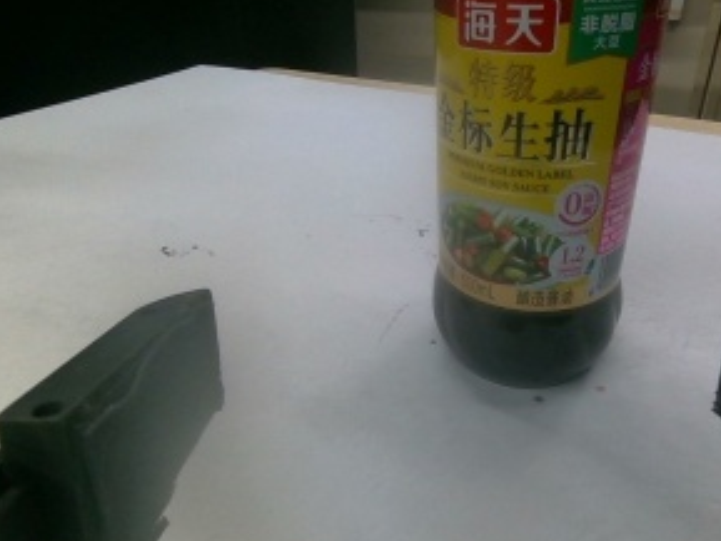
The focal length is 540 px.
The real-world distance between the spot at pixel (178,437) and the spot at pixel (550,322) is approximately 0.12m.
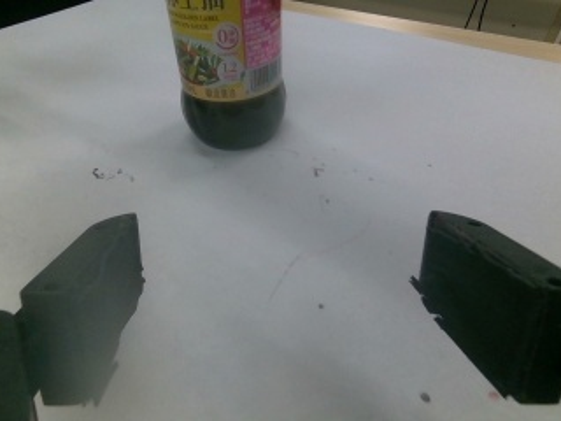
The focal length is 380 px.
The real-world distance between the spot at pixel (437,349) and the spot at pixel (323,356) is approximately 0.04m.
